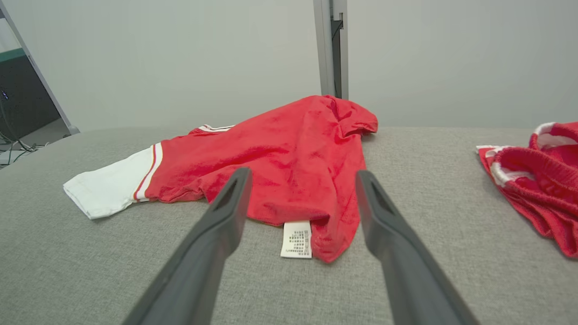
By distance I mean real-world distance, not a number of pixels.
Q: What is the distance between the spot at pixel (446, 254) and the spot at pixel (296, 182), measured point to point?
A: roughly 13.6 centimetres
Q: Find the depth of the spot at pixel (536, 202).
A: roughly 19.8 centimetres
Q: Which is closer to the camera if you compare the spot at pixel (566, 139) and the spot at pixel (179, 36)?
A: the spot at pixel (566, 139)
